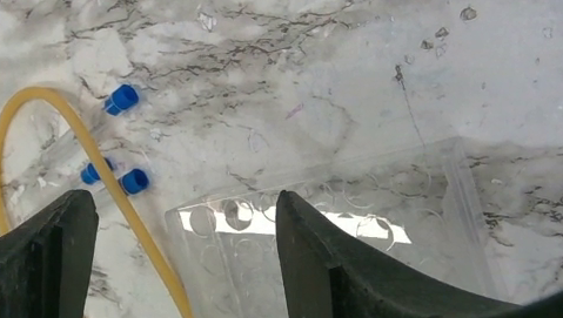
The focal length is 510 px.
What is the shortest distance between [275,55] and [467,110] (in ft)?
0.288

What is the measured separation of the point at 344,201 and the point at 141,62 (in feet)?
0.435

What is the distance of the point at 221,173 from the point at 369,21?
4.13 inches

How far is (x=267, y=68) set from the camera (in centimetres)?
25.0

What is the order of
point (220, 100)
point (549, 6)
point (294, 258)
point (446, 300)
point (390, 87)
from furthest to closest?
1. point (220, 100)
2. point (390, 87)
3. point (549, 6)
4. point (294, 258)
5. point (446, 300)

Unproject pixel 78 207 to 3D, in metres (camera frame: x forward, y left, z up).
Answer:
(0.124, 0.052, -0.012)

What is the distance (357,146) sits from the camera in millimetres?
241

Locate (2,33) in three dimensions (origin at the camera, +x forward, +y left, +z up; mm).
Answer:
(311, 185, 84)

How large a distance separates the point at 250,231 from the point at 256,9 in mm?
113

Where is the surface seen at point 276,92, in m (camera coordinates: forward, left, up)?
(0.251, 0.003, 0.033)

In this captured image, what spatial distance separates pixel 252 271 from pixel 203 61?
0.113 meters

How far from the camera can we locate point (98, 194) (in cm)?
29.7

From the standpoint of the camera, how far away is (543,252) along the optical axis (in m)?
0.222

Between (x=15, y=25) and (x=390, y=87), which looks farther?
(x=15, y=25)

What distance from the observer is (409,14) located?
0.734 feet

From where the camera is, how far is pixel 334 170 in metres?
0.247

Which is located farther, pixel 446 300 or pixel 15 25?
pixel 15 25

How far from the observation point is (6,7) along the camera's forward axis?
12.07 inches

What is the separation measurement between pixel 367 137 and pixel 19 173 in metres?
0.234

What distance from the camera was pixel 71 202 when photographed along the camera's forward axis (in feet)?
0.406

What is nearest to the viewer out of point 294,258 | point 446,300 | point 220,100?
point 446,300

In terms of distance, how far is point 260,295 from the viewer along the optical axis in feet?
0.894
